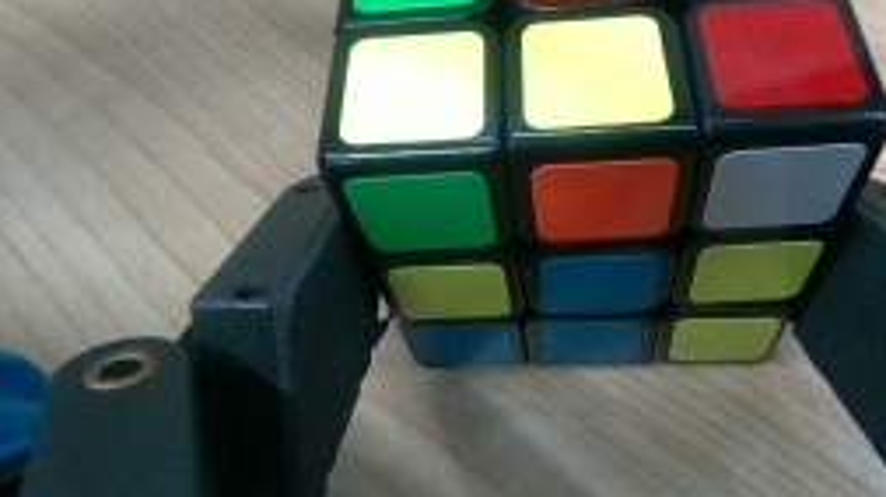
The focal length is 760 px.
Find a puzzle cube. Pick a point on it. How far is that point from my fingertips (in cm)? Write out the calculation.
Where the fingertips would meet: pixel (573, 236), depth ≈ 11.2 cm
Puzzle cube: pixel (597, 89), depth ≈ 7.1 cm
Forward = object depth − fingertip depth = 7.1 − 11.2 = -4.1 cm
Right of the fingertips ≈ -0.1 cm
Down from the fingertips ≈ -1.6 cm
Straight-line distance = √(forward² + right² + down²) = √((-4.1)² + (-0.1)² + (-1.6)²) = 4.4 cm
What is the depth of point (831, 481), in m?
0.105
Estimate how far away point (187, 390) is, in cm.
6.0
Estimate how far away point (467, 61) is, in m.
0.075
